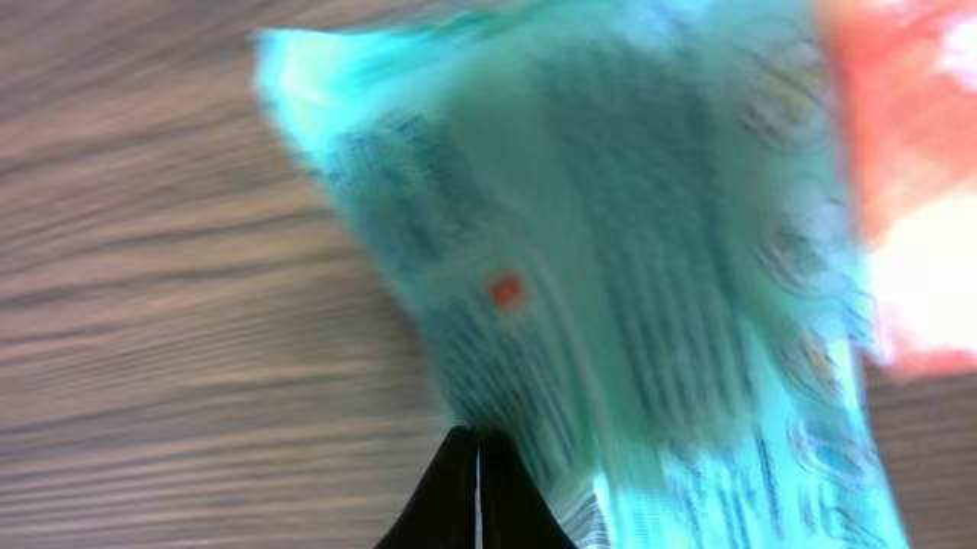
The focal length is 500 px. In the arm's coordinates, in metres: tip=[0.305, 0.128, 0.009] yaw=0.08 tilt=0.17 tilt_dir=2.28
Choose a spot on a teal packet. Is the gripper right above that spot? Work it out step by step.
Teal packet: at (568, 153)
Where the gripper would land: (491, 410)
Error right in the image ≈ 0.014 m
Error up in the image ≈ 0.056 m
Image right, in the arm's axes = (cos(yaw), sin(yaw)) = (cos(0.08), sin(0.08)) = (0.997, 0.080)
Image up, in the arm's axes = (-sin(yaw), cos(yaw)) = (-0.080, 0.997)
Move = error right · image right + error up · image up = 0.014 · (0.997, 0.080) + 0.056 · (-0.080, 0.997) = (0.009, 0.057) m
New position = tip + move = (0.305, 0.128) + (0.009, 0.057) = (0.314, 0.185) m
Length of the move = √(0.009² + 0.057²) = 0.058 m
Lined up (within 0.02 m)? 0.058 ≥ 0.02, so no
